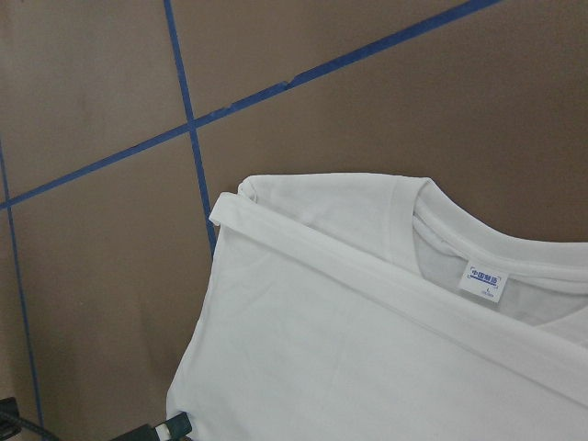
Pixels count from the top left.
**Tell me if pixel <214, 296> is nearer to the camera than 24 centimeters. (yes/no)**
No

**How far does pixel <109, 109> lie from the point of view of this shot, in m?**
0.541 meters

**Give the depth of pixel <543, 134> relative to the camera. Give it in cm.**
31.3 centimeters

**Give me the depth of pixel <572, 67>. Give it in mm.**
303 millimeters

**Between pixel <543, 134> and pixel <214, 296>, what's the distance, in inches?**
13.4 inches

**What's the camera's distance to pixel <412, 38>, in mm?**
356 millimeters

